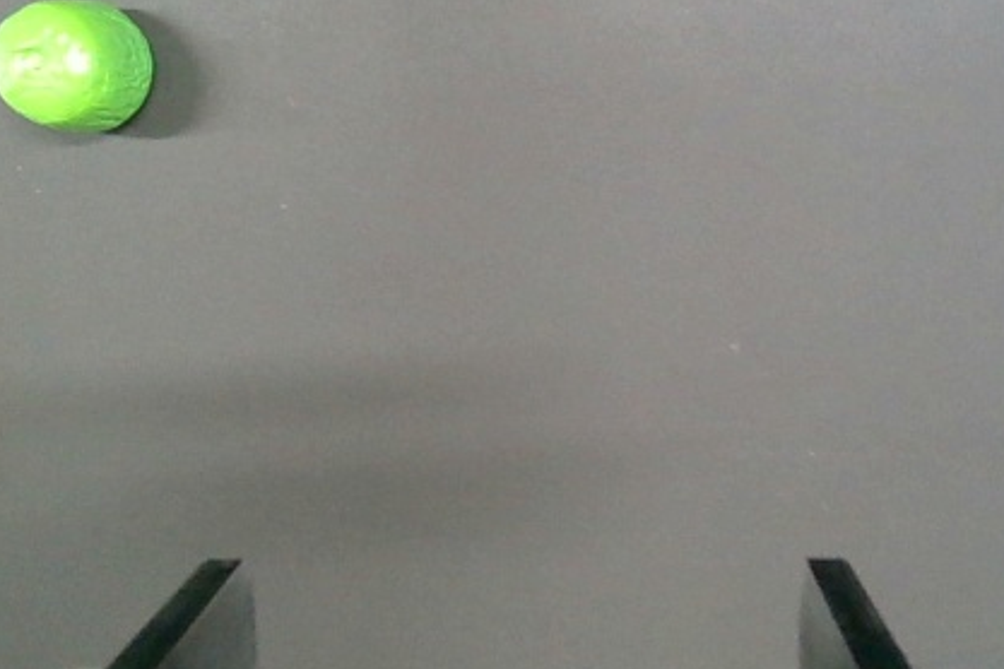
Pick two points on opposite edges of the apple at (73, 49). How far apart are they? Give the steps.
Physical size ≈ 7.1 cm
Edge pixels: (66, 131), (78, 1)
Apparent size = √((78 − 66)² + (131 − 1)²) = 131 px
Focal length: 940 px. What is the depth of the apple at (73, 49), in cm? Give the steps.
Distance = focal length × physical size / apparent size = 940 × 7.1 / 131 = 50.9 cm
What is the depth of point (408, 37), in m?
0.56
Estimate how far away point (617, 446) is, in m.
0.60
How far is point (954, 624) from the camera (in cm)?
62.0
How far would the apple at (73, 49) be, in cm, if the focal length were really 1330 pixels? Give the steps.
Distance = focal length × physical size / apparent size = 1330 × 7.1 / 131 = 72.1 cm
